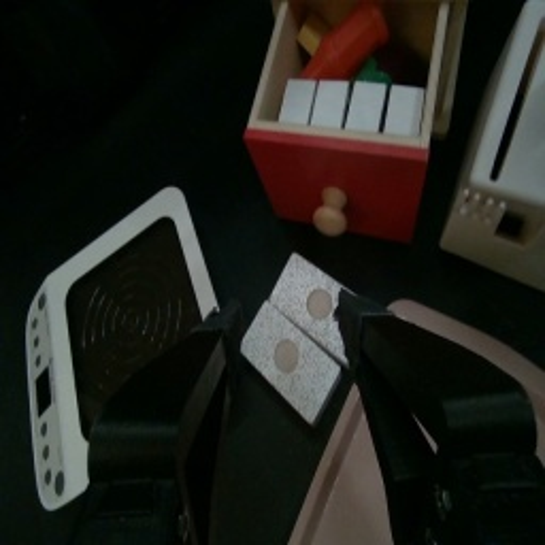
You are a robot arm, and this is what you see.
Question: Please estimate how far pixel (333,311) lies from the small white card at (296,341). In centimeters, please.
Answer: ~3.1 centimeters.

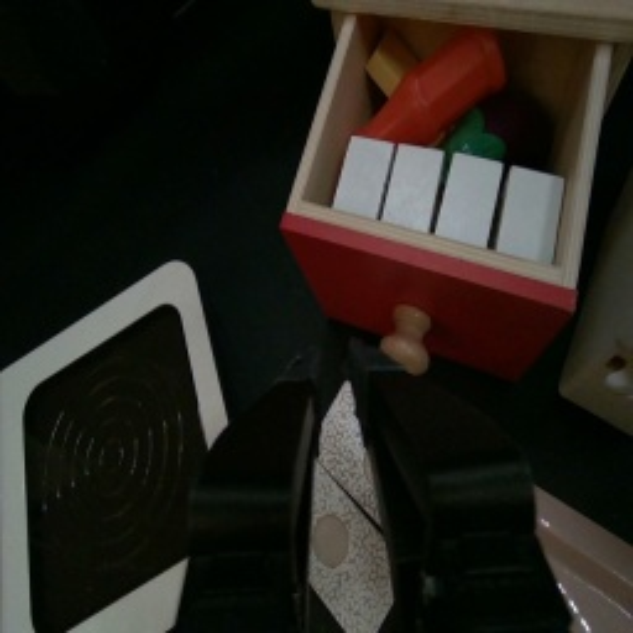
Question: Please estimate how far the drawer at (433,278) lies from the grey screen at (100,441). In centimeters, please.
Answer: ~21.4 centimeters.

